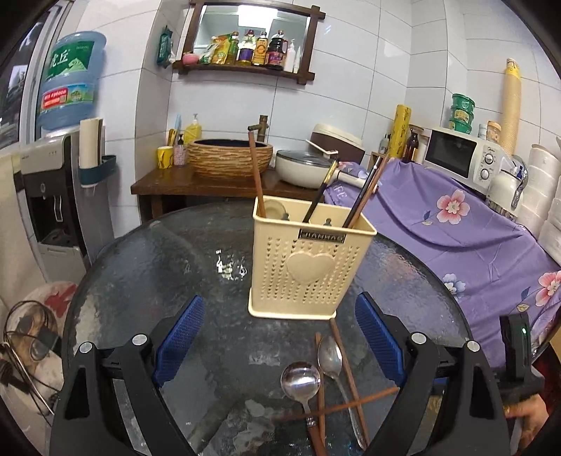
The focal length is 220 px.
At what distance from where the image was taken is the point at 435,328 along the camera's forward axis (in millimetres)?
297

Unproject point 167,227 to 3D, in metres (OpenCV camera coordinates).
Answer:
(-0.272, -0.021, 0.468)

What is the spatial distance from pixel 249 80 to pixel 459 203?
118.7 cm

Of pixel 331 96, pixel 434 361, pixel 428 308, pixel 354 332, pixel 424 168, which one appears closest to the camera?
pixel 434 361

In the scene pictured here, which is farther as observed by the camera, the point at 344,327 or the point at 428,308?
the point at 428,308

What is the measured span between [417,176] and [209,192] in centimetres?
96.7

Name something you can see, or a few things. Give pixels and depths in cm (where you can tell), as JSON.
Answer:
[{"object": "water dispenser", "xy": [53, 182]}, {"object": "purple flowered cloth", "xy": [456, 228], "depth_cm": 62.9}, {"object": "pot", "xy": [305, 168], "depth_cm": 80.7}, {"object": "woven basin", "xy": [228, 158], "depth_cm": 74.9}, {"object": "cream perforated utensil holder", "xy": [310, 267], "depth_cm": 24.9}, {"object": "round glass table", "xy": [147, 267]}]

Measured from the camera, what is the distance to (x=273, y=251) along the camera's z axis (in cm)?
23.6

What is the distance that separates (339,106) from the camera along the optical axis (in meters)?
1.09

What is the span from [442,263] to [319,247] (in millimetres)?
687

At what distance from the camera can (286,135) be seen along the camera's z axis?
1.14 metres

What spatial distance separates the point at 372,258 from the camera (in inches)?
19.07

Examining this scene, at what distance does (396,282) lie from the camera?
1.344ft

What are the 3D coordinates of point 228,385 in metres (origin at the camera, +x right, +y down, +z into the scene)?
(-0.058, 0.168, 0.196)

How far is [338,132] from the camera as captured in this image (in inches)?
39.18

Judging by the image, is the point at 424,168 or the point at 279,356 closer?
the point at 279,356

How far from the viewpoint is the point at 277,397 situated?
0.19 metres

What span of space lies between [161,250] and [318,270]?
31.7cm
